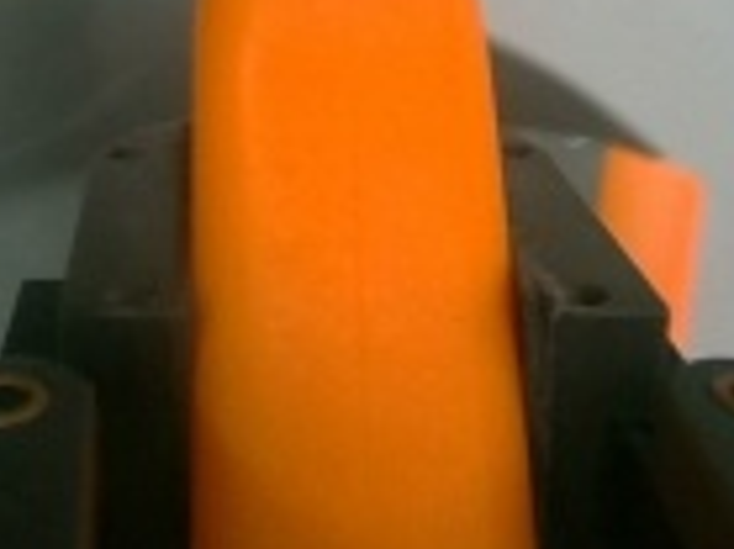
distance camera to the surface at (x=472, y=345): 81 millimeters
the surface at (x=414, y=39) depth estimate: 88 millimeters
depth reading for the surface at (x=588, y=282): 82 millimeters
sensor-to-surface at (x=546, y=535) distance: 83 millimeters
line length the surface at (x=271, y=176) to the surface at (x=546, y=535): 31 millimeters
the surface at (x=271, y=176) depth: 83 millimeters
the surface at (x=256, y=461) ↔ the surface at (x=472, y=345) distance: 17 millimeters
